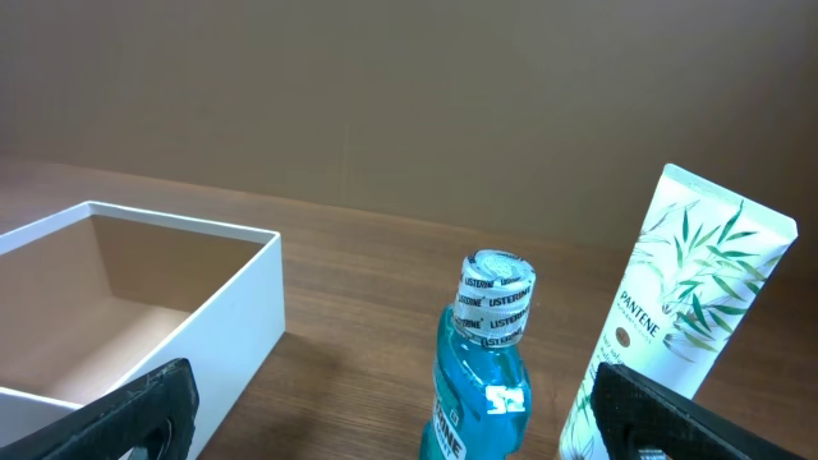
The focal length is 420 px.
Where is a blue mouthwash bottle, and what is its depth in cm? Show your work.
Pixel: (479, 383)
Opposite edges: (436, 351), (524, 364)
Apparent size = √((524 - 436)² + (364 - 351)²) = 89 px
Actual size ≈ 4.0 cm
Depth = focal length × actual size / apparent size = 420 × 4.0 / 89 = 18.9 cm
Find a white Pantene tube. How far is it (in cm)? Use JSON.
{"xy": [684, 288], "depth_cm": 18.7}
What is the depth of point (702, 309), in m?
0.177
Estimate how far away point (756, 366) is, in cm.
39.6
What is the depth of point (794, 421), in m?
0.338
